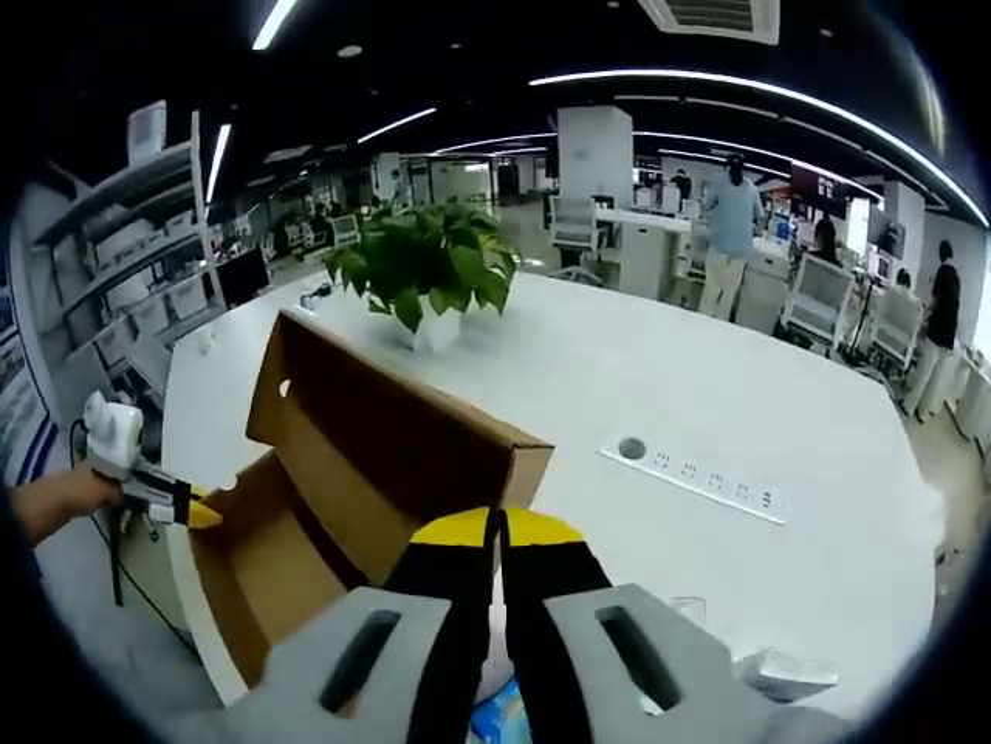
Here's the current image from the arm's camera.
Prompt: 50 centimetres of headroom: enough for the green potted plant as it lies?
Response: yes

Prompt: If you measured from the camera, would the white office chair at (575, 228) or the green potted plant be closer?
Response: the green potted plant

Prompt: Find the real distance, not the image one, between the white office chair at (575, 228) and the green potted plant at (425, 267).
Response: approximately 279.7 centimetres

